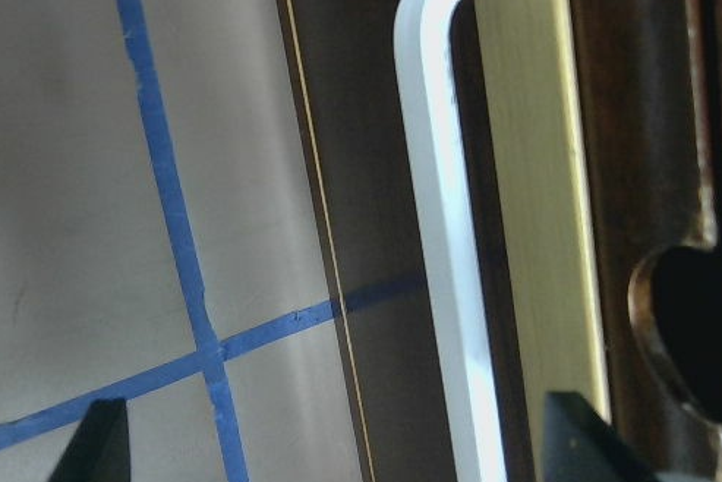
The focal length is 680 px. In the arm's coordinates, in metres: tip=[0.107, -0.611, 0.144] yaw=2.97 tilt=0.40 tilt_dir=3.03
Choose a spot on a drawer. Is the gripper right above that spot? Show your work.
Drawer: at (640, 31)
Going straight down, the gripper lands at: (176, 272)
Error right in the picture ≈ 0.050 m
Error up in the picture ≈ 0.085 m
Picture right, in the arm's axes = (cos(yaw), sin(yaw)) = (cos(2.97), sin(2.97)) = (-0.985, 0.171)
Picture up, in the arm's axes = (-sin(yaw), cos(yaw)) = (-0.171, -0.985)
Move = error right × picture right + error up × picture up = 0.050 × (-0.985, 0.171) + 0.085 × (-0.171, -0.985) = (-0.064, -0.075) m
New position = tip + move = (0.107, -0.611) + (-0.064, -0.075) = (0.043, -0.686) m
Length of the move = √((-0.064)² + (-0.075)²) = 0.099 m
Lined up (within 0.02 m)? 0.099 ≥ 0.02, so no
